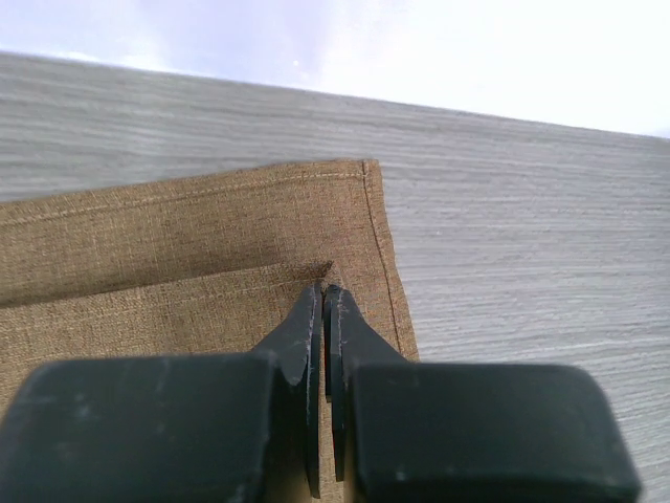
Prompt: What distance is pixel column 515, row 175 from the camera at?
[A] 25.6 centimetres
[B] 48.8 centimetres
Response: A

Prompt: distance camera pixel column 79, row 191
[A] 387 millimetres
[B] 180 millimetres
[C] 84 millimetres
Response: B

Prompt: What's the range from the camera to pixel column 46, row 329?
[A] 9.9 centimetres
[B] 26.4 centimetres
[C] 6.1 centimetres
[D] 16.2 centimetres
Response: D

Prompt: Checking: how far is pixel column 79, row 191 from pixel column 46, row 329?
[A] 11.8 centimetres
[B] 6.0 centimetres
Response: B

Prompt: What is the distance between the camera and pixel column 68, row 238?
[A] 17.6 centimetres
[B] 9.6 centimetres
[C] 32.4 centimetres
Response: A

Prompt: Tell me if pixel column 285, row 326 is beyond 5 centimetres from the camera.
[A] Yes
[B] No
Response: A

